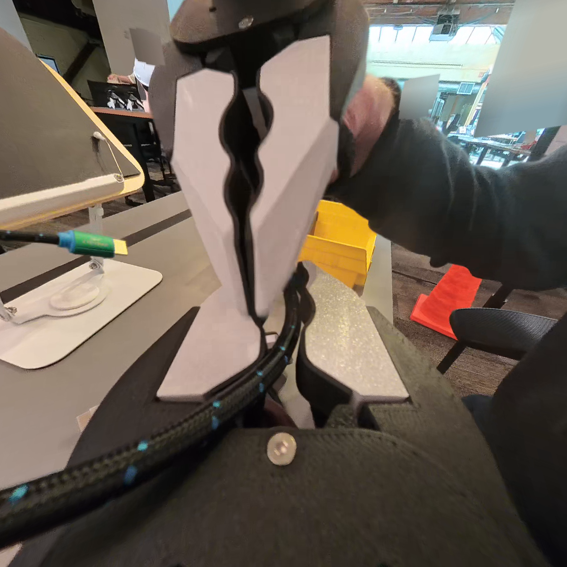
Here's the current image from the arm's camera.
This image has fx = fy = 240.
From the camera's viewpoint, is the spot at pixel x=329, y=276 closer in than the spot at pixel x=4, y=303? True or false?
True
Report the depth value at the bench at pixel x=172, y=276. No need to be exact.
~46 cm
Need depth of the spot at pixel x=58, y=115 from the camera. No need to be exact.
~34 cm
the depth at the spot at pixel x=234, y=64? No need to be exact.
~10 cm
How long would a straight line from the bench at pixel x=172, y=276 to the spot at pixel x=358, y=409 be? No need to be exact.
~46 cm
How far away does the spot at pixel x=246, y=46 sit from the point where this was shot? No need to be exact.
~10 cm
i need the depth for the spot at pixel x=173, y=249
No need to be exact.
~54 cm
I want to know how far the spot at pixel x=358, y=409 is from the camera. No need to be exact.
~6 cm
